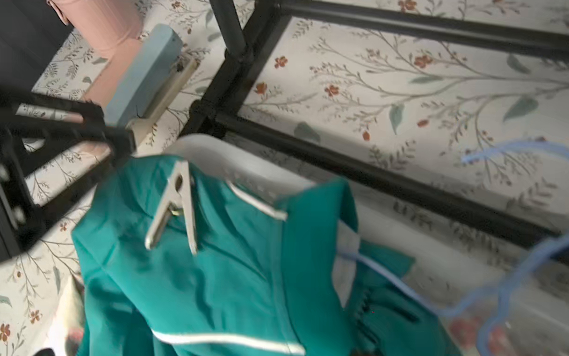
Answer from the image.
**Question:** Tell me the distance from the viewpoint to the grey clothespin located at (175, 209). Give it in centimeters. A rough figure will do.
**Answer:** 19 centimeters

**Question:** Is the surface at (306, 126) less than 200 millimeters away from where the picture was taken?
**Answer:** no

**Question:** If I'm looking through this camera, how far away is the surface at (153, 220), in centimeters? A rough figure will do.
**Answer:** 19 centimeters

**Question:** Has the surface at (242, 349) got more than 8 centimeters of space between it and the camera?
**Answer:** yes

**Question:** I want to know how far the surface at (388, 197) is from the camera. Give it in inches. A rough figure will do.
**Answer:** 13 inches

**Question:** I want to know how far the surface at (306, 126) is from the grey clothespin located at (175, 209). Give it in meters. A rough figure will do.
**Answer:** 0.21 meters

